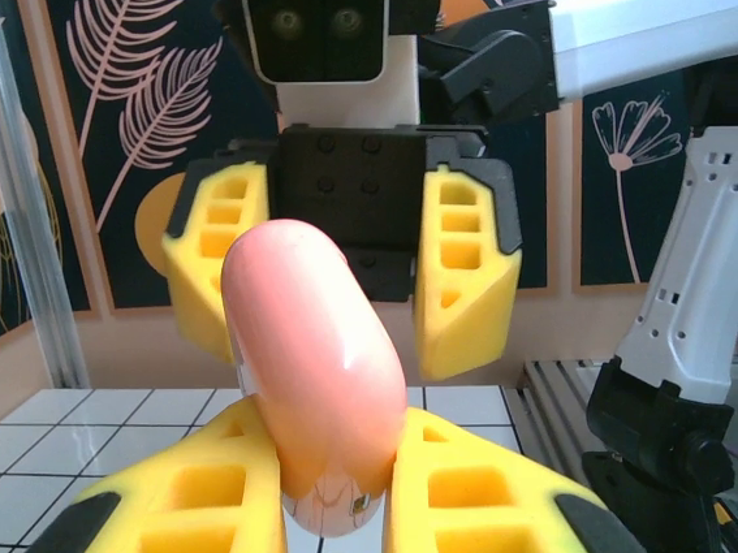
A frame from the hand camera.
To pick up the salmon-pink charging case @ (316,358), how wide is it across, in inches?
0.8 in

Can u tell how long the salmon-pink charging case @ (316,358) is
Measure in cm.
4.8 cm

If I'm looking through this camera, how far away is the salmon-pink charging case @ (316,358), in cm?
6.8 cm

